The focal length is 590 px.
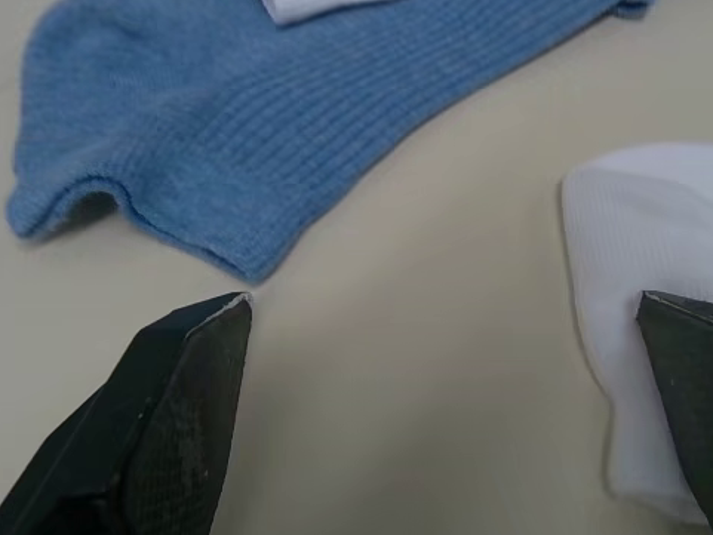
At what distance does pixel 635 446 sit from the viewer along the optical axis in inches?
3.60

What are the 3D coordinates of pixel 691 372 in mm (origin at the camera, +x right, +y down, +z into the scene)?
(48, 15, 81)

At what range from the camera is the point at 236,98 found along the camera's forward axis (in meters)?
0.135

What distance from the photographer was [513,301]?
10.9cm

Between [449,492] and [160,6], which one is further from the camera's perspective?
[160,6]

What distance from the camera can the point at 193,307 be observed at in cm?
9.2

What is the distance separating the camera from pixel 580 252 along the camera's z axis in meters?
0.113

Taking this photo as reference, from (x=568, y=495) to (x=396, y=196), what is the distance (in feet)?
0.218

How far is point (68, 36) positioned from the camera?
0.146 m

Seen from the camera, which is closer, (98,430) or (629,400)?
(98,430)

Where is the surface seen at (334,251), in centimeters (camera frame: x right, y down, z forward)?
(-0.4, -0.3, 11.7)

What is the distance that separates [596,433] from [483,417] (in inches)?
0.72

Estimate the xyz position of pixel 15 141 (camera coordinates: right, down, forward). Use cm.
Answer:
(-7.4, -2.7, 13.1)

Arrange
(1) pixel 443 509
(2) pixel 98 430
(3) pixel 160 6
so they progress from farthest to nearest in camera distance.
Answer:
(3) pixel 160 6
(1) pixel 443 509
(2) pixel 98 430

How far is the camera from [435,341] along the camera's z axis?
4.13 inches

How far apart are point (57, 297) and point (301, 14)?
90mm

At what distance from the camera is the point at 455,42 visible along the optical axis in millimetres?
149

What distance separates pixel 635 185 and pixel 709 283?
0.027 meters

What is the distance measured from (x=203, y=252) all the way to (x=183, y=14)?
7.3 centimetres

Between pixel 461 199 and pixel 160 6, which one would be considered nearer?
pixel 461 199

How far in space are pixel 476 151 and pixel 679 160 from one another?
0.149 feet

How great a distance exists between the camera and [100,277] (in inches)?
4.50

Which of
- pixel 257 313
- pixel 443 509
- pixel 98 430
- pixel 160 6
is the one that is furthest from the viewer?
pixel 160 6
